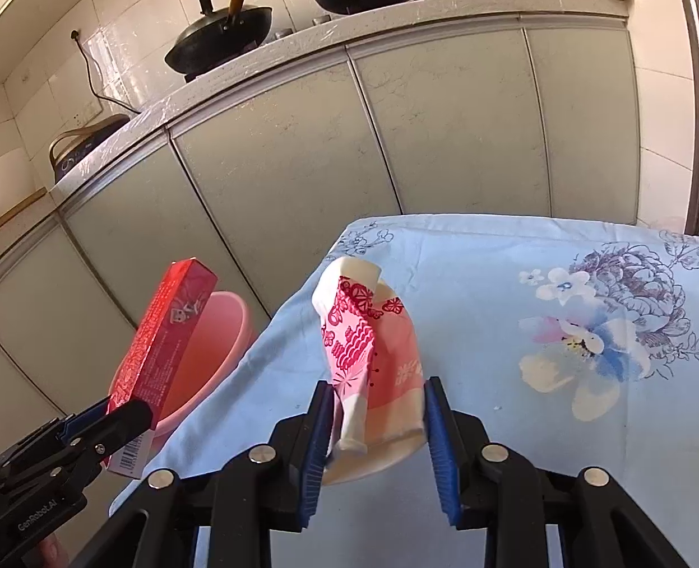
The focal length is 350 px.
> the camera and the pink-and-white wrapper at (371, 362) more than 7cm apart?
yep
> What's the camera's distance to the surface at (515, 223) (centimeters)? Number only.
31.8
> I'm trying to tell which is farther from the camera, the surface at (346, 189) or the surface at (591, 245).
surface at (346, 189)
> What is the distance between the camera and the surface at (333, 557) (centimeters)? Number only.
15.2
